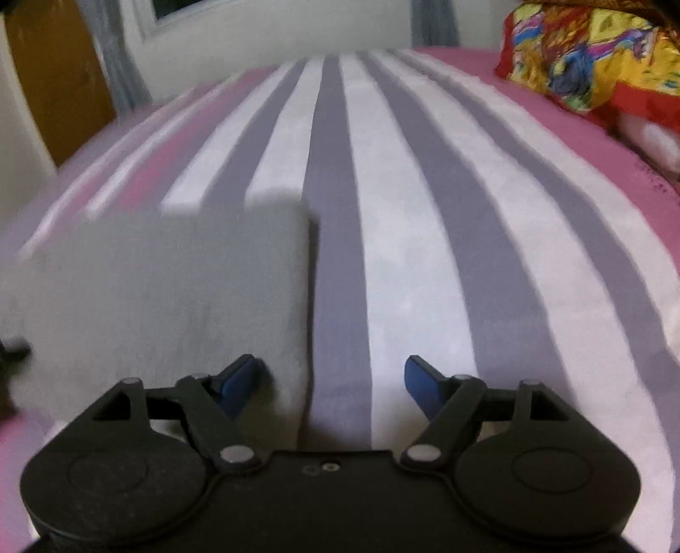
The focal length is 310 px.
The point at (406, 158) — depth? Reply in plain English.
26.1 centimetres from the camera.

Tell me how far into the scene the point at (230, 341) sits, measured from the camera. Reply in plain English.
That's 15.0 centimetres.

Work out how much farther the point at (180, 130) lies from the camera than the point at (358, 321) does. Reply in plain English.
The gap is 31.1 centimetres.

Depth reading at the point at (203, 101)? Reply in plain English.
Depth: 64.0 centimetres.

